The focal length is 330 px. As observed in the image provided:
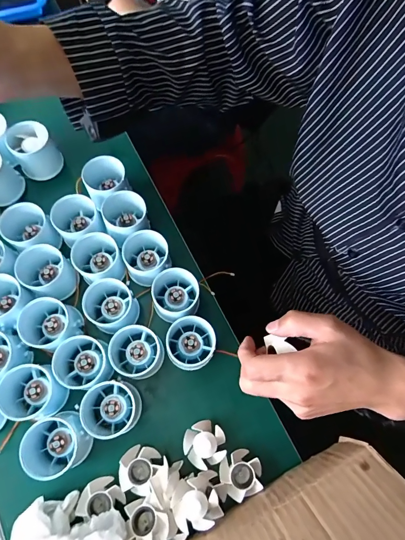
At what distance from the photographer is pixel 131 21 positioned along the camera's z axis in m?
0.316

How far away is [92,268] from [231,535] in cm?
30.0

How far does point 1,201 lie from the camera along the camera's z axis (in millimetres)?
430

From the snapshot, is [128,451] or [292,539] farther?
[128,451]

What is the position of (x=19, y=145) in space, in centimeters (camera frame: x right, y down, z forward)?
(-23.7, -16.1, 43.0)

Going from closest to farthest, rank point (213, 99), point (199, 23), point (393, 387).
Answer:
point (393, 387) < point (199, 23) < point (213, 99)

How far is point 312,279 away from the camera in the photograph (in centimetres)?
53.5

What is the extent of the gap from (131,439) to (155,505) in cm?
6.7

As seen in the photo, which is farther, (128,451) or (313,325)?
(128,451)

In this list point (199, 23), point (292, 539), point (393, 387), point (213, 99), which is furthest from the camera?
point (213, 99)

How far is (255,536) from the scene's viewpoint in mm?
276

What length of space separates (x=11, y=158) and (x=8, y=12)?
0.283m

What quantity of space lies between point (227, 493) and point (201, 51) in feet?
1.507

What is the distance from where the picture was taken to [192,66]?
1.142 feet

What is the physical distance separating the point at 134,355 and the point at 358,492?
0.239 metres

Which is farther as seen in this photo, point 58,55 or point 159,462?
point 159,462

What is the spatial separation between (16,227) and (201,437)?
0.325 metres

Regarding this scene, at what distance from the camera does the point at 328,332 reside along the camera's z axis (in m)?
0.297

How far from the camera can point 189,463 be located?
1.131ft

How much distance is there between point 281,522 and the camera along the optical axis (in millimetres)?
279

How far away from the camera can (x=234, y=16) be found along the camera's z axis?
12.96 inches

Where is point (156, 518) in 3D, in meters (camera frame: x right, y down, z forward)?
(-0.043, 0.231, 0.309)

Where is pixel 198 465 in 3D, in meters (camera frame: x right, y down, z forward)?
(-0.005, 0.201, 0.340)
